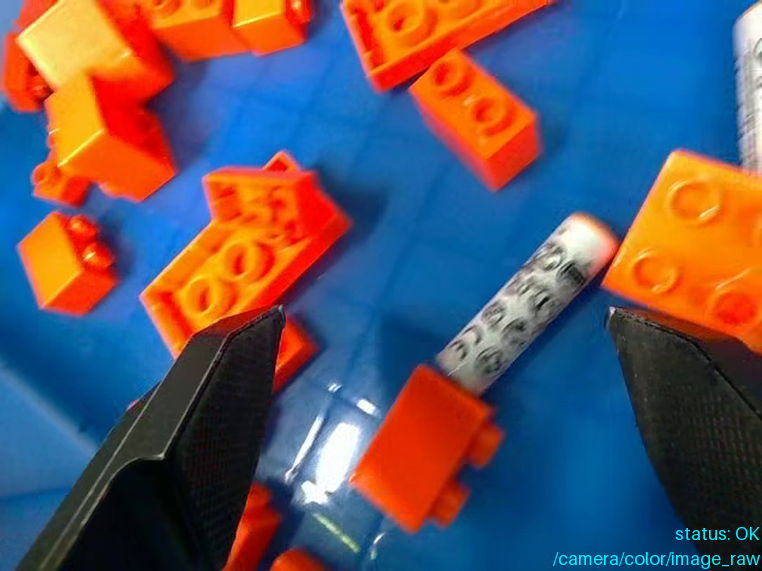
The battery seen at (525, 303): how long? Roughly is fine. ~0.05 m
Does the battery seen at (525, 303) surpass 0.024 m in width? no
